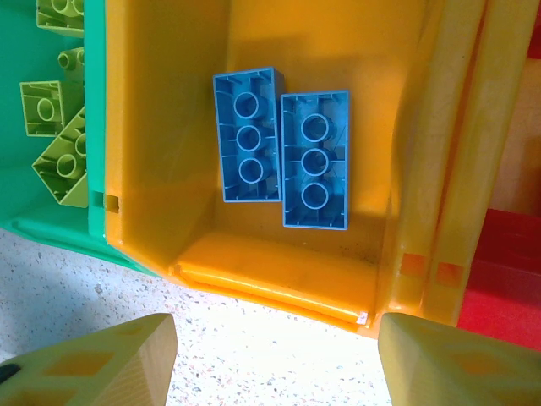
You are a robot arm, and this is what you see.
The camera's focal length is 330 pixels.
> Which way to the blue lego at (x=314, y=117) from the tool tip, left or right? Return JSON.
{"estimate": "right"}
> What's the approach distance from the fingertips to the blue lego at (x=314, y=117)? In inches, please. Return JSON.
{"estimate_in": 3.5}
